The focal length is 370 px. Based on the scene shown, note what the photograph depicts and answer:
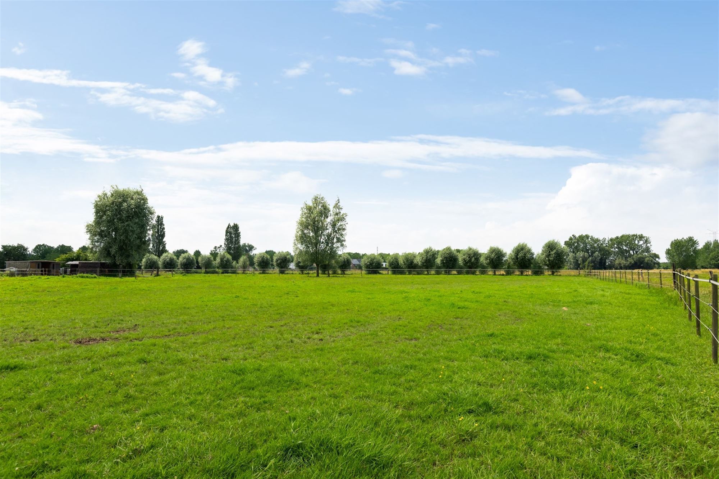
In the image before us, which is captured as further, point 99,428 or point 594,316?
point 594,316

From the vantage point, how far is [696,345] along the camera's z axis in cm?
915

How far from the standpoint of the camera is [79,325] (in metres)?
12.5

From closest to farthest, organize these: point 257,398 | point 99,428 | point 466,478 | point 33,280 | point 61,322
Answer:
point 466,478
point 99,428
point 257,398
point 61,322
point 33,280

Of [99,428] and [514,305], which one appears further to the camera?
[514,305]

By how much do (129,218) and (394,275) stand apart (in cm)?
4650

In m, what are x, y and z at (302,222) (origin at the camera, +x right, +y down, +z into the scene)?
(-10.68, -3.24, 69.69)

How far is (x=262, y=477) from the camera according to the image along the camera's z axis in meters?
3.95

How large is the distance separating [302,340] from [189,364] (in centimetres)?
310

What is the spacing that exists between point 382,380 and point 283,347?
3.64m

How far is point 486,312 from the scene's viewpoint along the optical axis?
15.1 m

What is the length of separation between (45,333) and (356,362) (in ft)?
32.6

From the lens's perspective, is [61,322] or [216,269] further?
[216,269]

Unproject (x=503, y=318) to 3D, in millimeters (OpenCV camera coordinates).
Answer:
(5361, 2939, 13875)

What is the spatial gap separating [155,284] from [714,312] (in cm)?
3648

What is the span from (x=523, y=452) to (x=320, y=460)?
239 centimetres

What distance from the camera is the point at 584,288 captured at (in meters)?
27.9

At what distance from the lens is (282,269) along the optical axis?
79875 millimetres

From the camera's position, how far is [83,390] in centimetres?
634

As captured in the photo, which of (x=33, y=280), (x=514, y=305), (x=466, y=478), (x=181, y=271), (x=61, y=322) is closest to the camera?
(x=466, y=478)

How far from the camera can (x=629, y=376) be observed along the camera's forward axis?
689 centimetres

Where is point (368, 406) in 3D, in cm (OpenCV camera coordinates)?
(13, 250, 556)

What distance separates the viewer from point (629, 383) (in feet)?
21.4
